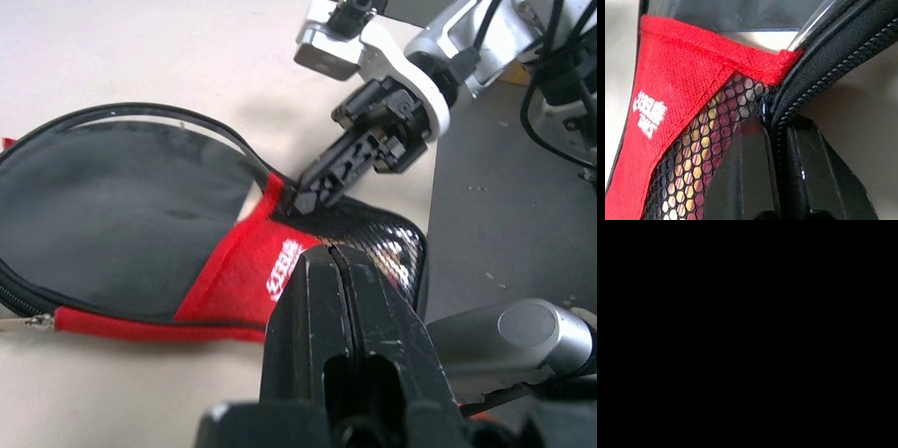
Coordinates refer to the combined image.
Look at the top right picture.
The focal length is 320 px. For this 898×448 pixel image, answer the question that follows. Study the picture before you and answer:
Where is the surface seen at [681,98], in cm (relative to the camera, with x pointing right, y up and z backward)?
(-2.6, 0.4, -11.5)

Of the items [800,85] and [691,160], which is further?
[691,160]

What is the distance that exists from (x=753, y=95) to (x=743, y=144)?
0.070ft

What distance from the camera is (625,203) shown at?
0.139m

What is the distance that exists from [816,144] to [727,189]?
23mm

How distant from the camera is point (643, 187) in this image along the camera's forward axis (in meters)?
0.126

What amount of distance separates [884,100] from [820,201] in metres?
0.041

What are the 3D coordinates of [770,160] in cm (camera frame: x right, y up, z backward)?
(0.4, -1.1, -7.2)

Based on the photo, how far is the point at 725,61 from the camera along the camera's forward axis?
10.2 centimetres

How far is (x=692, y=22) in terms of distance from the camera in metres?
0.140

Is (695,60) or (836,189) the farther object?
(695,60)

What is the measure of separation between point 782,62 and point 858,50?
0.067ft

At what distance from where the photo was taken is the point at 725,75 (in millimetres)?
101

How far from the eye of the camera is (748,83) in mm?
94

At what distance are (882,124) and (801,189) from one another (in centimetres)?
3.8

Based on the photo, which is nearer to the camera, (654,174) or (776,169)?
(776,169)

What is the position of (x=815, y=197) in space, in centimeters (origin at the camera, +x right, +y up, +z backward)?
(1.3, -1.7, -6.4)

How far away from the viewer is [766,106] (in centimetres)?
8.7

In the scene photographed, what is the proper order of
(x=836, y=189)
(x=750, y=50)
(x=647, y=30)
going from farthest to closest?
1. (x=647, y=30)
2. (x=750, y=50)
3. (x=836, y=189)

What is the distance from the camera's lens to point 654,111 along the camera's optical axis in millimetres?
128

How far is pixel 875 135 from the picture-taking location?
0.091 meters

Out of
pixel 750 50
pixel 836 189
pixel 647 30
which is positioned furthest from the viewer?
pixel 647 30

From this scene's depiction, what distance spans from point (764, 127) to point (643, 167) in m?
0.067
